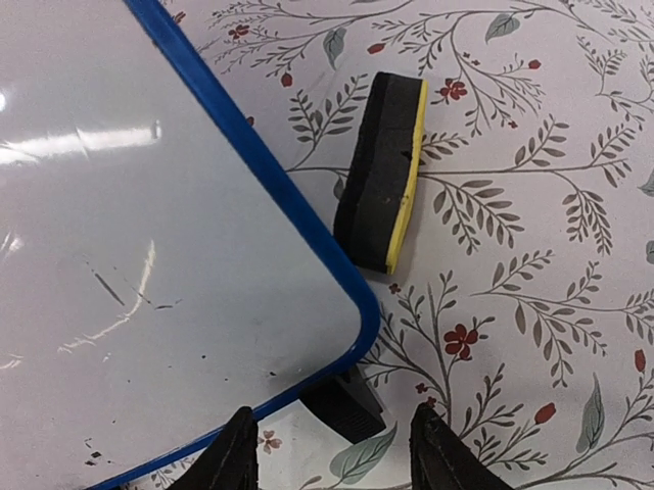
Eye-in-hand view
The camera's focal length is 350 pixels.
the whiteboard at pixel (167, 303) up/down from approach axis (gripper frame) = 1.3 in up
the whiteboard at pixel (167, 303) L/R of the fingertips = left
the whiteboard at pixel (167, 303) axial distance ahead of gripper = 0.5 in
